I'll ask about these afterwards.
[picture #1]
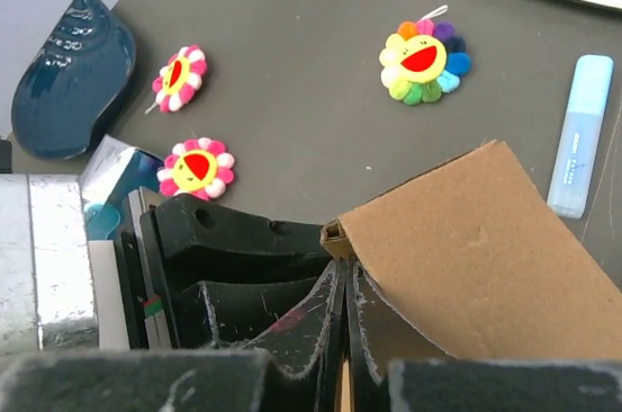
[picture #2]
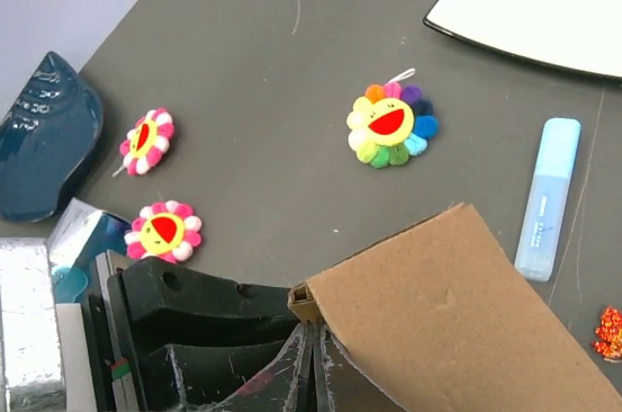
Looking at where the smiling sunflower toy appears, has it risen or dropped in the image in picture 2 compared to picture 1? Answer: dropped
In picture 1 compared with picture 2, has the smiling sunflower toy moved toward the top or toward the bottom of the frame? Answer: toward the top
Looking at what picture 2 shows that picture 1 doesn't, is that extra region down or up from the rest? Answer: up
